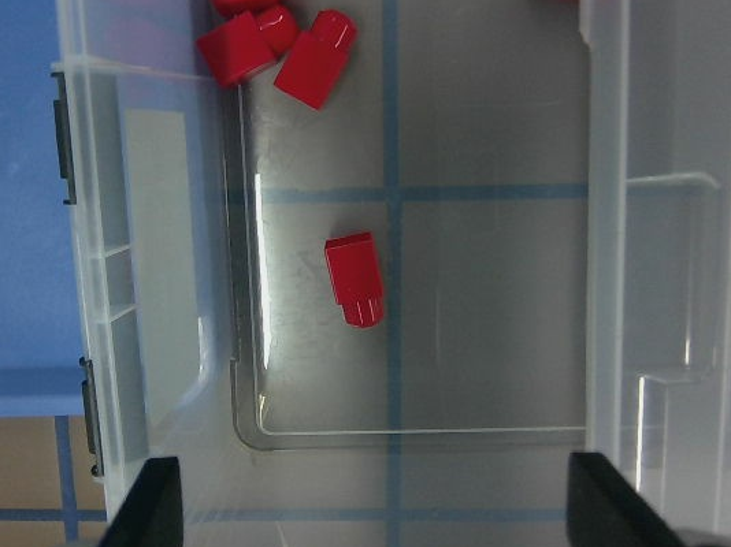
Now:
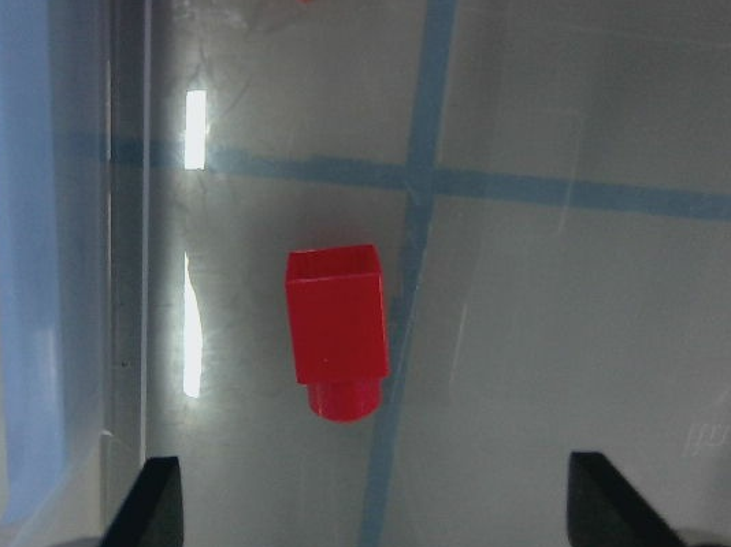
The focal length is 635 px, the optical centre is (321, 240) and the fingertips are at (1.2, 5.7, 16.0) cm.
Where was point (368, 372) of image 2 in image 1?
[373, 293]
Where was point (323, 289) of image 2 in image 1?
[344, 250]
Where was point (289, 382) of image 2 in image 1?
[333, 314]
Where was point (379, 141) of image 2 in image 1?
[368, 176]
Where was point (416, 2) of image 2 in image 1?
[378, 102]
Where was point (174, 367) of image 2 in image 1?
[269, 313]
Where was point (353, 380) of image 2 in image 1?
[366, 300]
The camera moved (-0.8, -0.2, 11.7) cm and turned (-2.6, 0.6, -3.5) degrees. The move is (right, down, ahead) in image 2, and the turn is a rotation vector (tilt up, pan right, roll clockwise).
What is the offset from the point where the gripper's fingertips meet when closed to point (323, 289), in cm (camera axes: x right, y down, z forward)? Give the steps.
Same point in image 1: (344, 250)
Lens distortion: too large to triangulate
Estimated depth ≈ 19.6 cm
Right of the camera = (x - centre x) * depth / focal length = (323 - 321) * 19.6 / 635 = 0.1 cm
Down from the camera = (y - centre y) * depth / focal length = (289 - 240) * 19.6 / 635 = 1.5 cm
Offset = (right, down, depth) - fingertips = (0.1, 1.5, 19.6) - (1.2, 5.7, 16.0) = (-1.1, -4.2, 3.6) cm
Would the fingertips close on that exact spot? no
